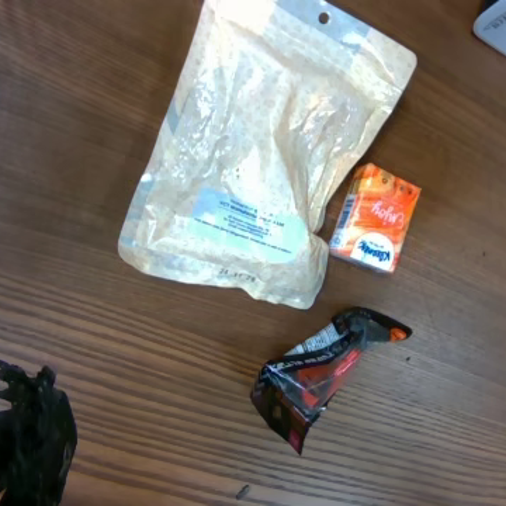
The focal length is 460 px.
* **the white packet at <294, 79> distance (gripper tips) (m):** 0.278
